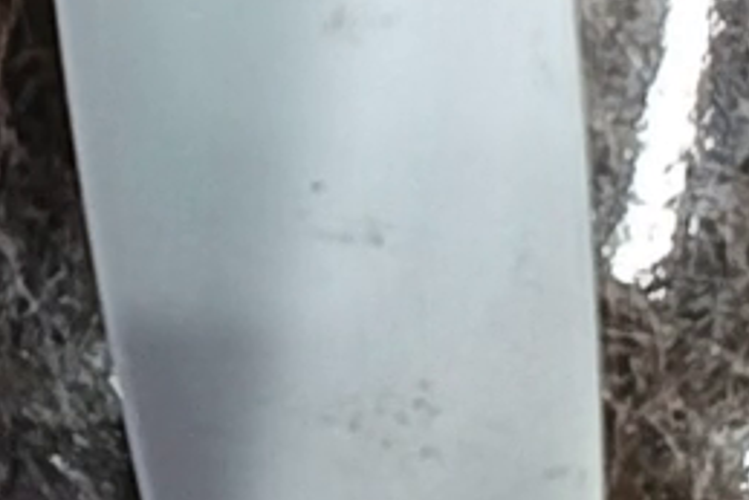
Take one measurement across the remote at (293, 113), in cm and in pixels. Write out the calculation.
Physical span ≈ 3.5 cm
Edges: (74, 133), (584, 87)
Apparent span = sqrt((584 - 74)^2 + (133 - 87)^2) = 512 px
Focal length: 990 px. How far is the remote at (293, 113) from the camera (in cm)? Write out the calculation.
Distance from the camera = focal length * physical span / apparent span = 990 * 3.5 / 512 = 6.8 cm
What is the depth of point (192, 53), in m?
0.065
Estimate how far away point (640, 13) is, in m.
0.085
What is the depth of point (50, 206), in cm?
8.8
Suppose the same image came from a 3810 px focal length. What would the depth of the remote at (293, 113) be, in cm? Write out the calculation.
Distance from the camera = focal length * physical span / apparent span = 3810 * 3.5 / 512 = 26.0 cm
